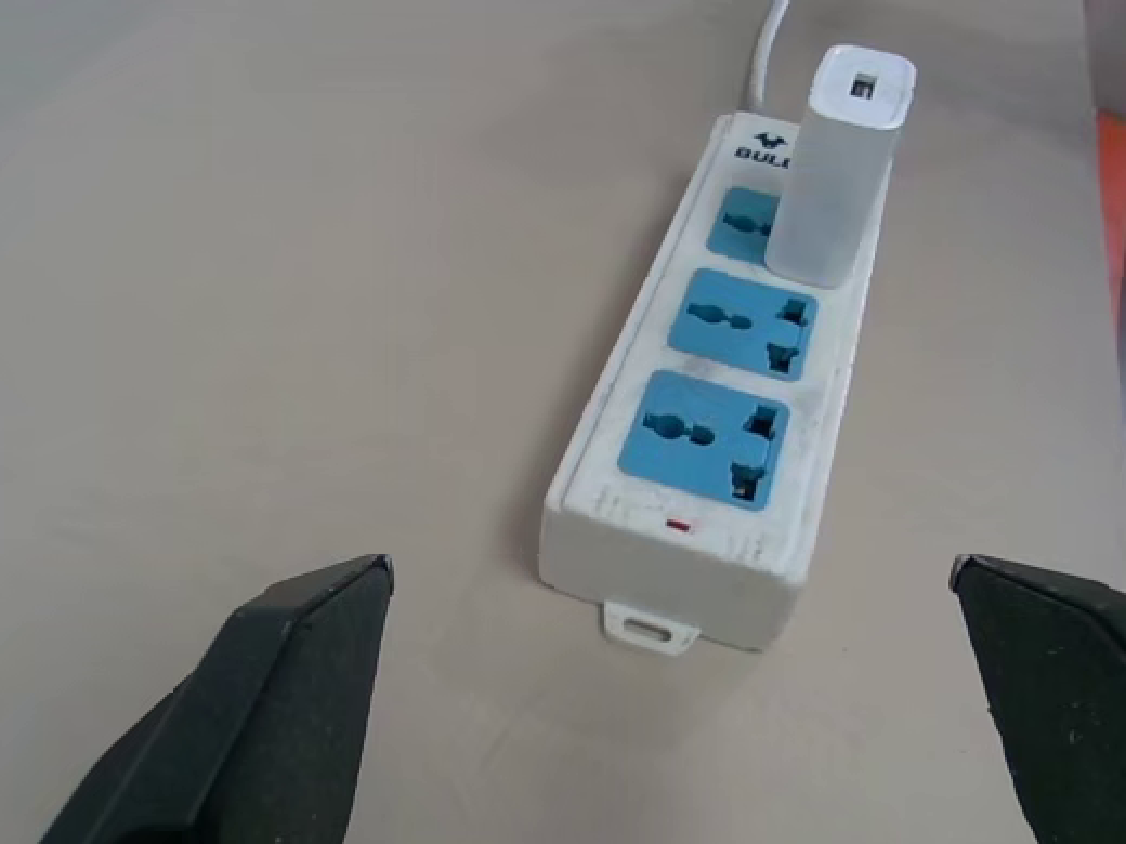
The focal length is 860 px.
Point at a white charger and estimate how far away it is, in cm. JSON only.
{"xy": [843, 174], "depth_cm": 20.2}
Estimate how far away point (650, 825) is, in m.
0.181
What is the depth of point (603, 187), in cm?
31.0
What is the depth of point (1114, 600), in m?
0.080
